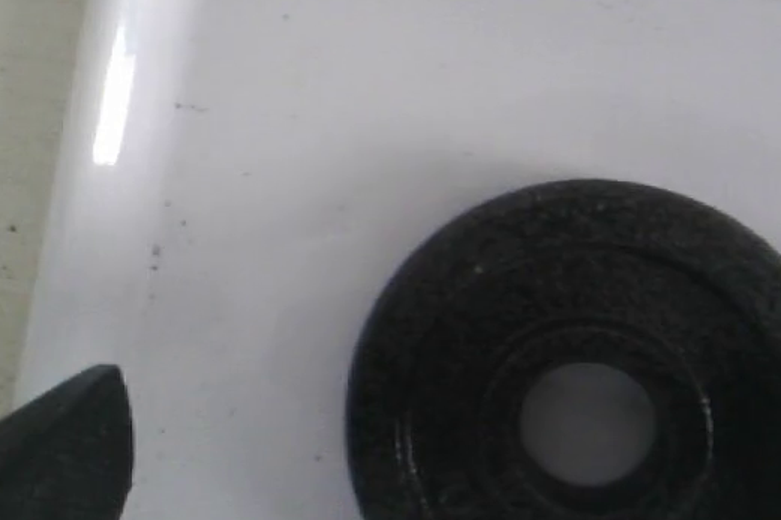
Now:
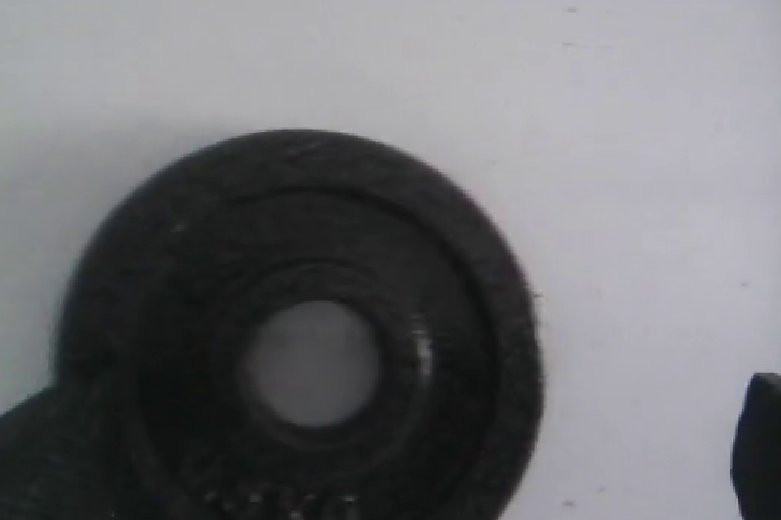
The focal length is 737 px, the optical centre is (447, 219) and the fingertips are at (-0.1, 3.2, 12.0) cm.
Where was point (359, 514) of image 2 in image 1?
out of view
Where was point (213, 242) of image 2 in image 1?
[507, 287]
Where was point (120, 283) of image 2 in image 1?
[416, 313]
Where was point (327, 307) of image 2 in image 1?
[611, 372]
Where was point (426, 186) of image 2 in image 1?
[745, 260]
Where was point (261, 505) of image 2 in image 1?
out of view
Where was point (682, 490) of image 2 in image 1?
out of view
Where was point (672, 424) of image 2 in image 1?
out of view
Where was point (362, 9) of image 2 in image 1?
[710, 51]
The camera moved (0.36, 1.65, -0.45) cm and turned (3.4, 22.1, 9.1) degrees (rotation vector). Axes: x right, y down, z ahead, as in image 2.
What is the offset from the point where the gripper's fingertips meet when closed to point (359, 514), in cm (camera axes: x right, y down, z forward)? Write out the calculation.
Same point in image 1: out of view, so can't triangulate
Depth ≈ 13.8 cm
Right of the camera = (x − centre x) × depth ÷ focal length = (359 − 447) × 13.8 ÷ 737 = -1.6 cm
Down from the camera = (y − centre y) × depth ÷ focal length = (514 − 219) × 13.8 ÷ 737 = 5.5 cm
From the fingertips = (right, down, depth) − fingertips = (-1.6, 5.5, 13.8) − (-0.1, 3.2, 12.0) = (-1.5, 2.3, 1.8) cm
Would the fingertips close on that exact spot? no
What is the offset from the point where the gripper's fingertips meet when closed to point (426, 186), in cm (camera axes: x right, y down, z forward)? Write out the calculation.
Same point in image 1: (745, 260)
Lens distortion: small
With the camera's turn undone = (745, 260) rotated by (-3.4, -22.1, -9.1) degrees = (453, 277)
Shift in y = 277 − 186 = 91 px
Pixels from centre = 277 − 219 = 58 px
Depth = (focal length × move down − pixels from centre × move ahead) ÷ shift = (737 × 1.65 − 58 × (-0.45)) ÷ 91 = (1216.05 − (-26.1)) ÷ 91 = 1242.15 ÷ 91 = 13.7 cm
Right of the camera = (x − centre x) × depth ÷ focal length = (426 − 447) × 13.7 ÷ 737 = -0.4 cm
Down from the camera = (y − centre y) × depth ÷ focal length = (186 − 219) × 13.7 ÷ 737 = -0.6 cm
From the fingertips = (right, down, depth) − fingertips = (-0.4, -0.6, 13.7) − (-0.1, 3.2, 12.0) = (-0.3, -3.8, 1.7) cm
Would the fingertips close on that exact spot? no
